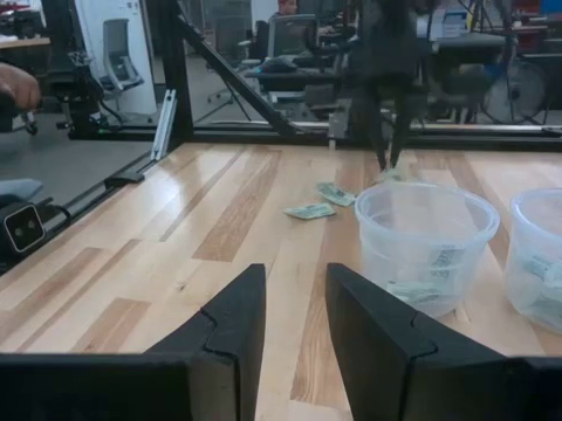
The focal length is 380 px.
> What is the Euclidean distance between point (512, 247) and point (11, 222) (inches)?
Approximately 18.8 inches.
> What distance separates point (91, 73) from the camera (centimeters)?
Approximately 78.0 centimeters.
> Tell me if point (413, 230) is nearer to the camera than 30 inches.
Yes.
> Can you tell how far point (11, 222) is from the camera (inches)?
Approximately 15.2 inches.
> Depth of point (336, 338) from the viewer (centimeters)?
Approximately 9.6 centimeters.
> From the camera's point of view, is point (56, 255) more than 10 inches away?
Yes.
